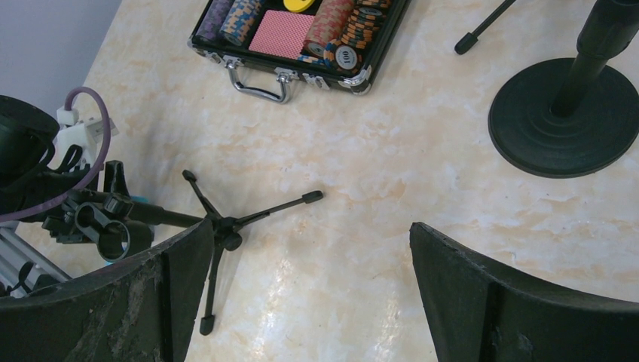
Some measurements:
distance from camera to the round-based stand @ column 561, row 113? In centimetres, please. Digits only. 26.9
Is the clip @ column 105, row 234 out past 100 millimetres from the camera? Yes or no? yes
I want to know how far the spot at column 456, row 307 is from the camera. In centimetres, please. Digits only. 10.0
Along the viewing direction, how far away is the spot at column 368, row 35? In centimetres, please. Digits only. 36.0
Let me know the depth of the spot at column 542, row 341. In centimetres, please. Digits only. 6.2
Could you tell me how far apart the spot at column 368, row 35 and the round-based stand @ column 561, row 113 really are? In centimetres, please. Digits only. 20.3
